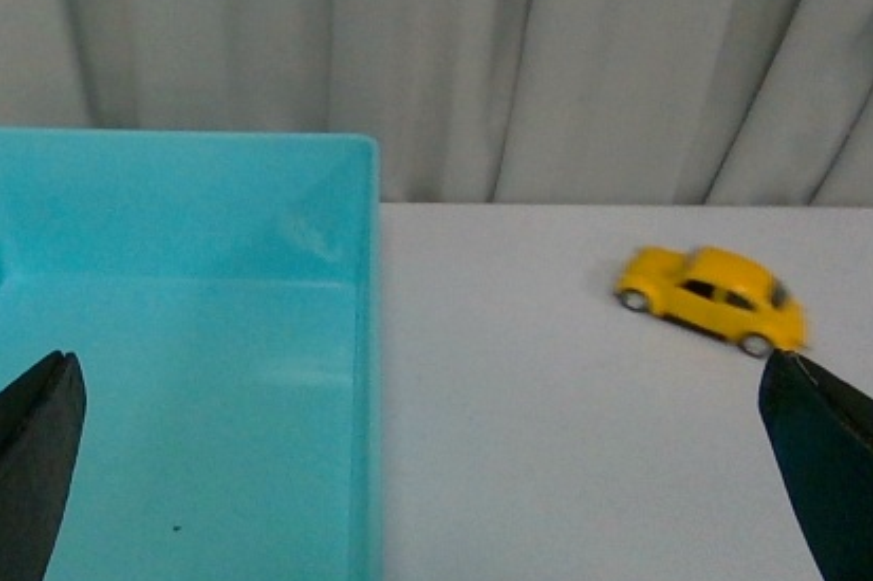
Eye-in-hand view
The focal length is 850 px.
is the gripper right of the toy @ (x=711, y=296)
No.
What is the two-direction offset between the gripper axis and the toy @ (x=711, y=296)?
To line the gripper up with the toy @ (x=711, y=296) in its own frame, it should move 20.8cm right and 22.8cm down.
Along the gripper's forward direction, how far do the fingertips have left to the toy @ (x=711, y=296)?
The toy @ (x=711, y=296) lies ahead of the gripper tips, along the gripper axis, by 30.5cm.
